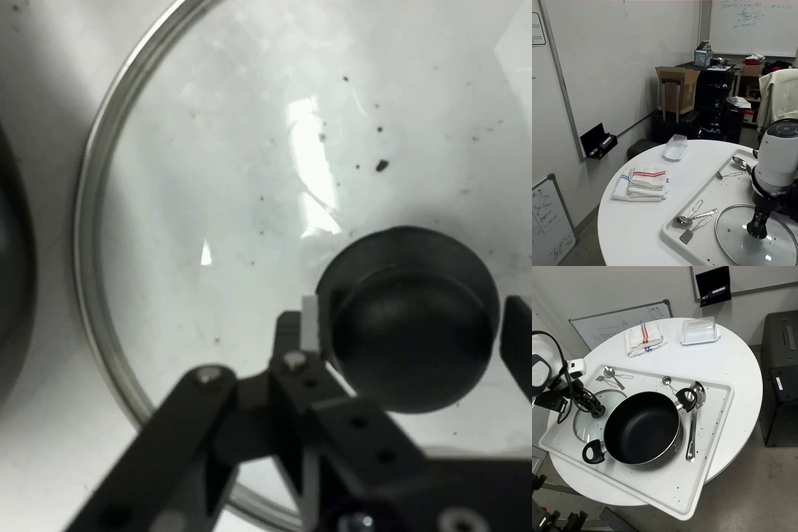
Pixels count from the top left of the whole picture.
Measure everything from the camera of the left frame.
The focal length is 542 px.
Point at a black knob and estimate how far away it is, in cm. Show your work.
Pixel: (412, 355)
Opposite edges: (399, 225), (420, 413)
Span in pixels = √((420 − 399)² + (413 − 225)²) = 189 px
True span ≈ 5.8 cm
Distance from the camera = focal length × true span / span in pixels = 542 × 5.8 / 189 = 16.6 cm
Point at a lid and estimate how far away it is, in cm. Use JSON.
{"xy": [211, 163], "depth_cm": 19.9}
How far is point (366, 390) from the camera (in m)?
0.160
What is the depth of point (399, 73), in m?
0.184
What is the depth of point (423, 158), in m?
0.192
